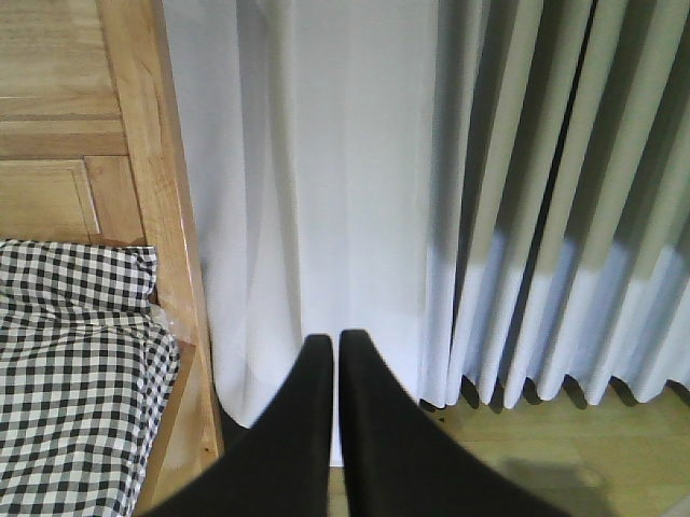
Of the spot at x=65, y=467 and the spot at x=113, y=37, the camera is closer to the spot at x=65, y=467.
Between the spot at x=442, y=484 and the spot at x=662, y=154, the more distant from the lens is the spot at x=662, y=154.
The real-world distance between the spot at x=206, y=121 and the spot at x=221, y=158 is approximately 66 mm.
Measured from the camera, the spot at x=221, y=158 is 903 mm away.
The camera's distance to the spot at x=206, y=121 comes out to 878 mm.
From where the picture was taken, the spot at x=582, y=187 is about 1090 mm away.
